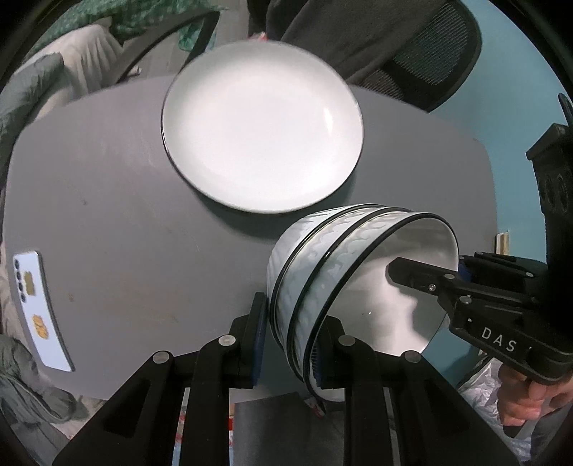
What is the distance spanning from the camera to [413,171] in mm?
243

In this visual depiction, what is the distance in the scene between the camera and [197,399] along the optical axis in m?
0.046

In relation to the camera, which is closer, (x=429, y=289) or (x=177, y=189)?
(x=429, y=289)

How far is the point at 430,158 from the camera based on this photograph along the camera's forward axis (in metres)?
0.254

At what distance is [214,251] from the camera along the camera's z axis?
0.182 m

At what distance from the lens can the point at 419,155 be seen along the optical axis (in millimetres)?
246

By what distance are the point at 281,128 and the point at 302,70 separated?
0.215ft

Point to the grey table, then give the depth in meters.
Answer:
[125,233], 0.157 meters

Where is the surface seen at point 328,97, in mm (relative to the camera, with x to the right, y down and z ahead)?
(40, -135, 173)

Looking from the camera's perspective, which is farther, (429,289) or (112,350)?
(112,350)

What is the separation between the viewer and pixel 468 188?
0.292m

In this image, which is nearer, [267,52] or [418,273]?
[418,273]

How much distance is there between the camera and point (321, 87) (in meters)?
0.169

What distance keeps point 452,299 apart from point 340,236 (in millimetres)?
67

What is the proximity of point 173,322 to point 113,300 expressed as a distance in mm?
64

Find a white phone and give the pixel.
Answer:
(36, 308)

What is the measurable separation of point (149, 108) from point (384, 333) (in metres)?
0.273

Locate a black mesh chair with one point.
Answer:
[430, 54]

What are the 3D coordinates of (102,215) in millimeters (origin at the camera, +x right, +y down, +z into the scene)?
(-166, -24, 149)

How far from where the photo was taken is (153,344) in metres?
0.166
